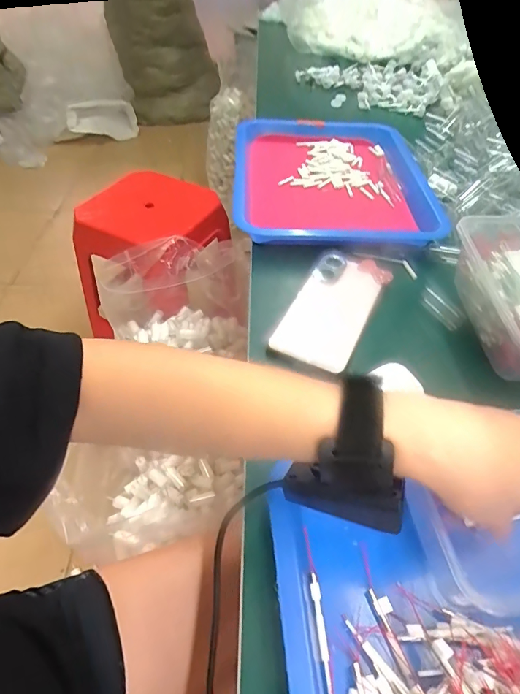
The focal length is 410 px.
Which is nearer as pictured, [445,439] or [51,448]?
[445,439]

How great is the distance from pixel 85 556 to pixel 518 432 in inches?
19.22

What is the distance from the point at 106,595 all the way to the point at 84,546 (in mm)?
73

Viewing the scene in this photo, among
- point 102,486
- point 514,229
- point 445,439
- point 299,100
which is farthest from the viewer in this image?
point 299,100

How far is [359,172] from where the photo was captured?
2.110ft

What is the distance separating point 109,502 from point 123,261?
43.5 centimetres

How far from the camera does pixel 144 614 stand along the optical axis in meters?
0.449

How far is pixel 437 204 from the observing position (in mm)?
542

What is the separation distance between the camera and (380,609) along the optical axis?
25.4 cm

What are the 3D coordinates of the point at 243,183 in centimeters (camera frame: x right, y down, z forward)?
(-2.2, -21.8, 55.2)

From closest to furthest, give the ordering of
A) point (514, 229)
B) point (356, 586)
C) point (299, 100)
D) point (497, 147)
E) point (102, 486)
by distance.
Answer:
point (356, 586)
point (514, 229)
point (497, 147)
point (102, 486)
point (299, 100)

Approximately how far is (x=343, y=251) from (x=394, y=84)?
64.2 centimetres

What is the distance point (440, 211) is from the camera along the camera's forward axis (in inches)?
20.77

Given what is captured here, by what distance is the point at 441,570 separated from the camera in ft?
0.890

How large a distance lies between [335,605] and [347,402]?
14.0cm

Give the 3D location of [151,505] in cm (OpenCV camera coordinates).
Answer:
(-19.4, 28.3, 73.9)

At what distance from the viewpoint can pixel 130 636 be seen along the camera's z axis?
0.437 metres

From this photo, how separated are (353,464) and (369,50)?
120.9 centimetres

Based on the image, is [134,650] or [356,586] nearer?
[356,586]

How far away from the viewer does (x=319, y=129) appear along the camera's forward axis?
719mm

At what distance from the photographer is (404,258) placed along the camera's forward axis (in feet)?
1.671

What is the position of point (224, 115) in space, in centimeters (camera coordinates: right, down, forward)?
(-15.5, -101.7, 181.4)

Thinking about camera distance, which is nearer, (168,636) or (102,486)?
(168,636)
